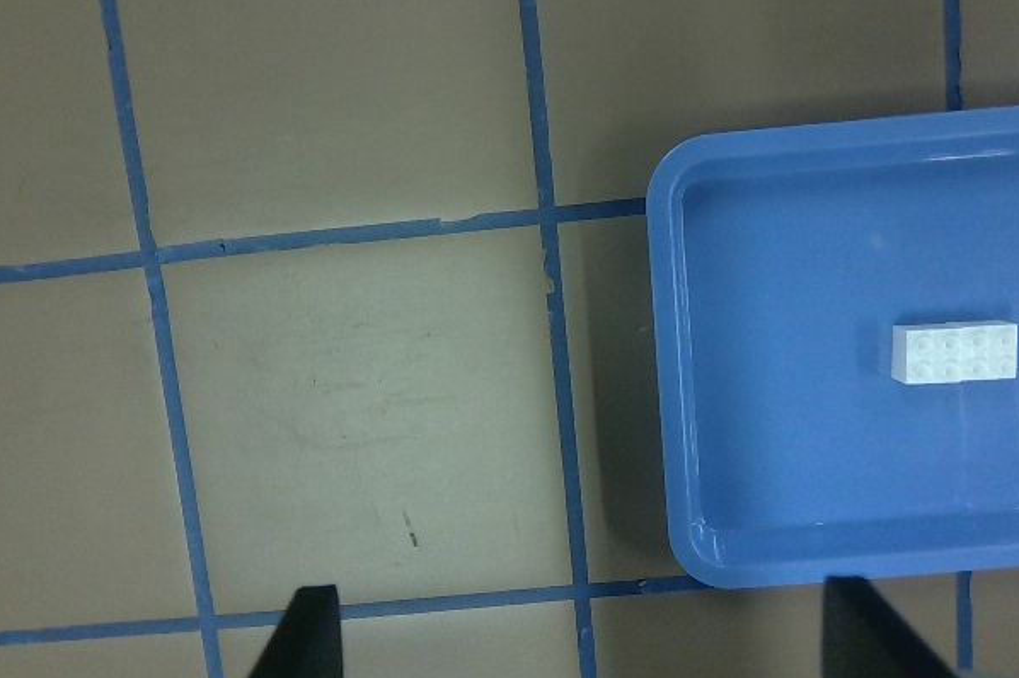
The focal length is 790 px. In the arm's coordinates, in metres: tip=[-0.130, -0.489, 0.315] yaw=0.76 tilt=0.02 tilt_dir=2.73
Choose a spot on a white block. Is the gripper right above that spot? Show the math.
White block: at (936, 353)
Going straight down, the gripper lands at: (543, 360)
Gap right in the image ≈ 0.227 m
Gap up in the image ≈ 0.004 m
Image right, in the arm's axes = (cos(yaw), sin(yaw)) = (cos(0.76), sin(0.76)) = (0.725, 0.689)
Image up, in the arm's axes = (-sin(yaw), cos(yaw)) = (-0.689, 0.725)
Move = gap right × image right + gap up × image up = 0.227 × (0.725, 0.689) + 0.004 × (-0.689, 0.725) = (0.162, 0.159) m
Goal = tip + move = (-0.130, -0.489) + (0.162, 0.159) = (0.032, -0.330) m
Length of the move = √(0.162² + 0.159²) = 0.227 m
Lined up (within 0.02 m)? 0.227 ≥ 0.02, so no
